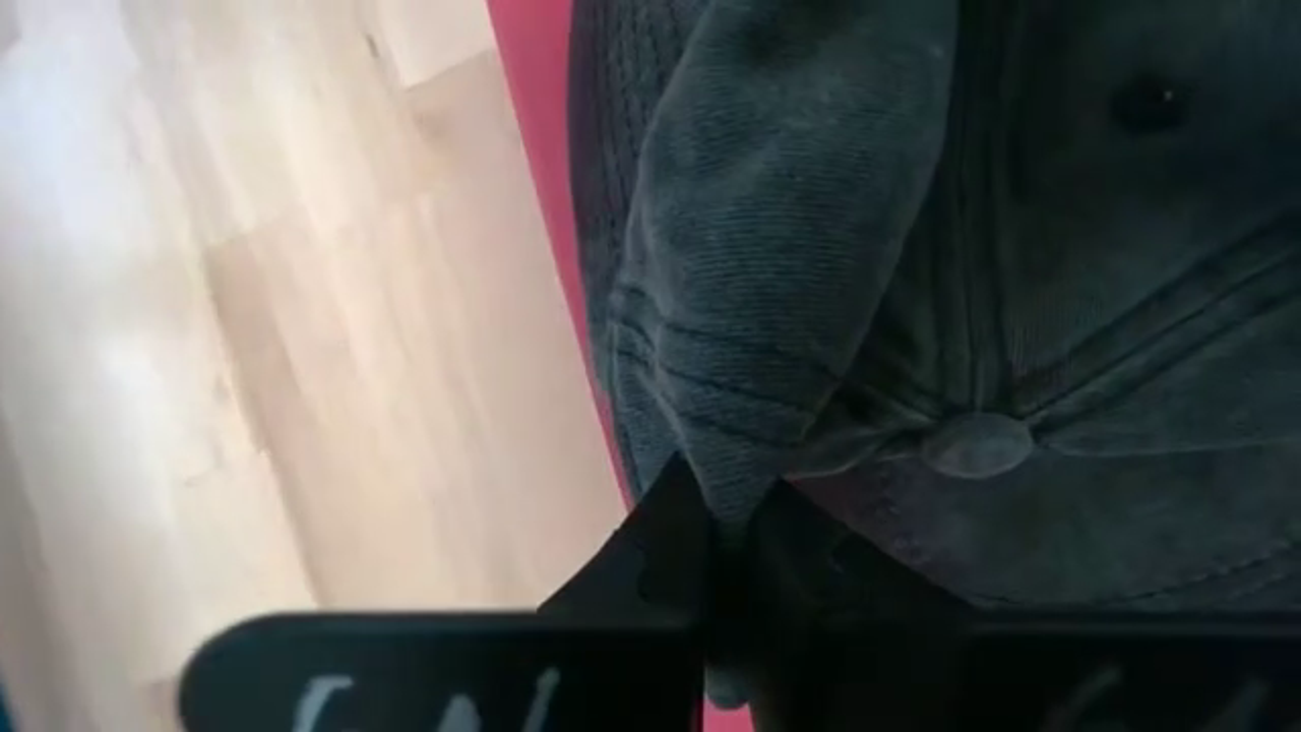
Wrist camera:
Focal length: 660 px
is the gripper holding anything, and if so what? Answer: yeah, it's pinching a fold of a dark cap between its jaws.
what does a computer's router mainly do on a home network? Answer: passes data between devices and the internet
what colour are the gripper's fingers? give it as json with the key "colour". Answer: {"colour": "black"}
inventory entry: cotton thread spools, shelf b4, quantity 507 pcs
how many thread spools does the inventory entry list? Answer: it lists 507 pcs of cotton thread spools.
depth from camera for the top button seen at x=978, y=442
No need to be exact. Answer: 14cm
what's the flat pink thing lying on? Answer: the light wood floor or tabletop
